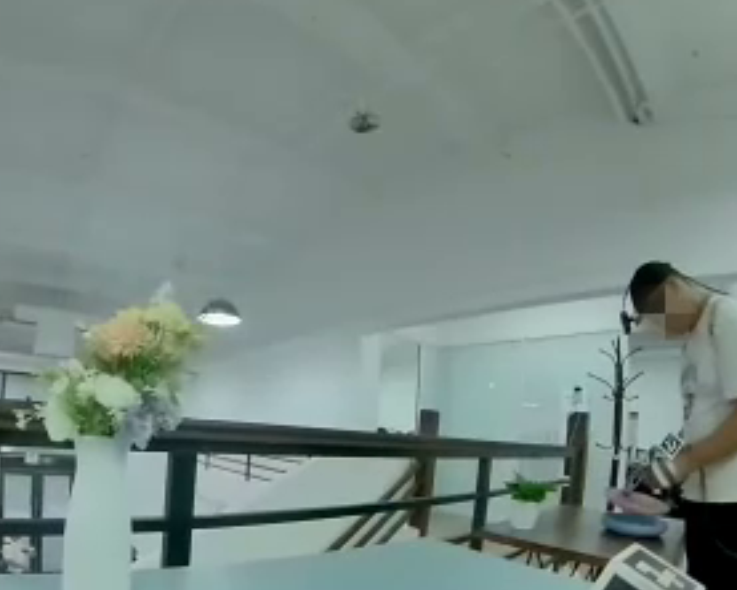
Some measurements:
Input: Determine whether the spot at [118, 516] or the spot at [352, 269] is closer to the camera.
Output: the spot at [118, 516]
Input: Estimate the camera's range to the spot at [371, 65].
Output: 10.2 feet
Input: Is the spot at [272, 195] at less than 30 feet from the camera? Answer yes or no.
Output: yes
